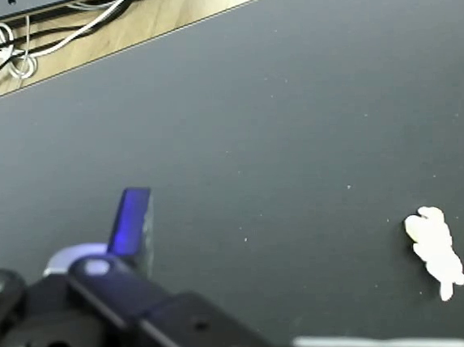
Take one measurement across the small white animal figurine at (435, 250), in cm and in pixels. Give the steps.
Real span: about 10.1 cm
Opposite edges: (419, 208), (453, 293)
Span in pixels = sqrt((453 - 419)^2 + (293 - 208)^2) = 92 px
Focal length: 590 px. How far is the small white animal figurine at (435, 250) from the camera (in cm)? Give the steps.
Depth = focal length * real span / span in pixels = 590 * 10.1 / 92 = 64.8 cm
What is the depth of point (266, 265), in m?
0.59
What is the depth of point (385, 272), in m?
0.63
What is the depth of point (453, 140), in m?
0.64
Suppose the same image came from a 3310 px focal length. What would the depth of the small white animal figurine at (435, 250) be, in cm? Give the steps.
Depth = focal length * real span / span in pixels = 3310 * 10.1 / 92 = 363.4 cm
